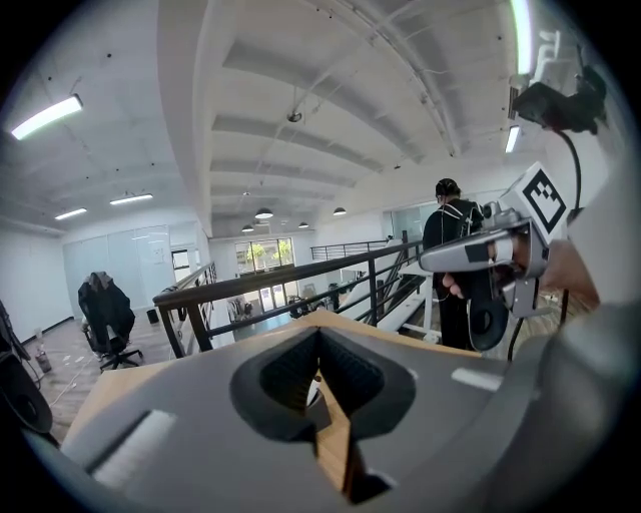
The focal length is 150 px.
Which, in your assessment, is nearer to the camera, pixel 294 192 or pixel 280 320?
pixel 294 192

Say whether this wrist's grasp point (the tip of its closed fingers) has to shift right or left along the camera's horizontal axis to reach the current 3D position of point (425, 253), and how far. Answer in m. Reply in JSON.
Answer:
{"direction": "right", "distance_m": 0.120}

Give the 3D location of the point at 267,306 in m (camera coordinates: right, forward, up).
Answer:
(-2.780, 7.799, -2.691)

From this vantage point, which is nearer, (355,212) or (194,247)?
(194,247)

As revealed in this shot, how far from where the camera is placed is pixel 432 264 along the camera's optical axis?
6.02 inches

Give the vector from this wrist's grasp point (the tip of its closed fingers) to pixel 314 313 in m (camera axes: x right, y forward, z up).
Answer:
(-0.032, 0.748, -0.278)

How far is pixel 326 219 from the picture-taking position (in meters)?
6.864

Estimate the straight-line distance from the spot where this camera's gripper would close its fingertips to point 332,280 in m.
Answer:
8.590

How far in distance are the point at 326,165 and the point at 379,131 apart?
2.154 meters

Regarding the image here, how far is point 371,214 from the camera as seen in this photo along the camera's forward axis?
5.579 m

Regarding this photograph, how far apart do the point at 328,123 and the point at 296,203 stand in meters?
4.060

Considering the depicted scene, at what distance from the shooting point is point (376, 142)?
3294mm

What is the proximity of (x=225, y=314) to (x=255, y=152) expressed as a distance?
377.7 centimetres

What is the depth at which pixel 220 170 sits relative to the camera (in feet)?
10.541

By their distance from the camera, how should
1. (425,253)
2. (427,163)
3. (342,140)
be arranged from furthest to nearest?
(427,163), (342,140), (425,253)

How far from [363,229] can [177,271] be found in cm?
705.9

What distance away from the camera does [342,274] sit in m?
8.161

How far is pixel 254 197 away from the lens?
5.415m

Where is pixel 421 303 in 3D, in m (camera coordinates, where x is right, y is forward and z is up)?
(1.527, 1.964, -0.694)

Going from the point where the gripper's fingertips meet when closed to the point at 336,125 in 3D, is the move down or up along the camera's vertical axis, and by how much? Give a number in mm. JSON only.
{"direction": "up", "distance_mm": 2862}

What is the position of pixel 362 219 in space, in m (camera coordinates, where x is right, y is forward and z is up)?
(1.720, 5.834, 1.476)

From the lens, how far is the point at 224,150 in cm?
278.2

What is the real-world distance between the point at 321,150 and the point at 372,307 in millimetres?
3674

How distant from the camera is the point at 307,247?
707.5 centimetres

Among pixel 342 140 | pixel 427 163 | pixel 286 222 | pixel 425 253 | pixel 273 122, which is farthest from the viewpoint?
pixel 286 222

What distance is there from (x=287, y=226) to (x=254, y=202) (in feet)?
5.855

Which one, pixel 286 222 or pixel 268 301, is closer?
pixel 286 222
